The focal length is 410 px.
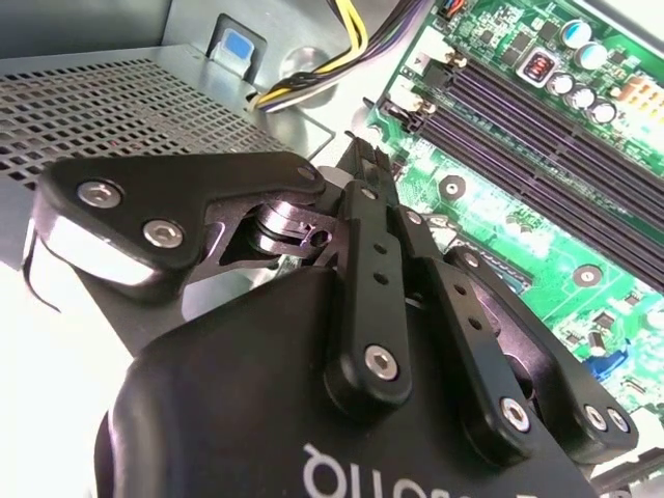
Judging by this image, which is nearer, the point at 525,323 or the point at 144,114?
the point at 525,323

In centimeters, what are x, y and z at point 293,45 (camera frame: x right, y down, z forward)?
(-1.7, -9.3, 18.8)

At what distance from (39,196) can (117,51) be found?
11.9cm

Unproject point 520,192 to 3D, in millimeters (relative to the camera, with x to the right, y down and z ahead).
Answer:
(82, -24, 176)

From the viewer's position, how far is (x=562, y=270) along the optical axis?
192 millimetres

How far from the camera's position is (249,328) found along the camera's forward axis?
0.071 m

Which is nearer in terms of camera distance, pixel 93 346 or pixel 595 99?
pixel 93 346

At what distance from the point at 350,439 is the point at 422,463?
0.013 metres

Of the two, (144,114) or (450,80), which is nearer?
(144,114)

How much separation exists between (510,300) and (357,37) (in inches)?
3.76

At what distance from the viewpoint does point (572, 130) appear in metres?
0.158

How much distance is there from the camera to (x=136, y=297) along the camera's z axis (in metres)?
0.072

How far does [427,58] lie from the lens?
0.157 metres

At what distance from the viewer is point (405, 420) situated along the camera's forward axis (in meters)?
0.070

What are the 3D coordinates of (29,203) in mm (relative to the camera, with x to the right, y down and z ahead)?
(-64, -9, 87)

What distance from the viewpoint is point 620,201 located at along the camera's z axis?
16.7 cm

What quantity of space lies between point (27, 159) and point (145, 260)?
0.054 m

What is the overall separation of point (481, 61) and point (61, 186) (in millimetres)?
152

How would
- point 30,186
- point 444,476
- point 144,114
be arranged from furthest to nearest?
point 144,114 → point 30,186 → point 444,476

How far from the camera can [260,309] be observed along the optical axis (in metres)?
0.076

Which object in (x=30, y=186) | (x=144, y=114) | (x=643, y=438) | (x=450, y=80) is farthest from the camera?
(x=643, y=438)

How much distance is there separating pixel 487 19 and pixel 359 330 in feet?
0.464

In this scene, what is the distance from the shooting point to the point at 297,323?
3.05 inches
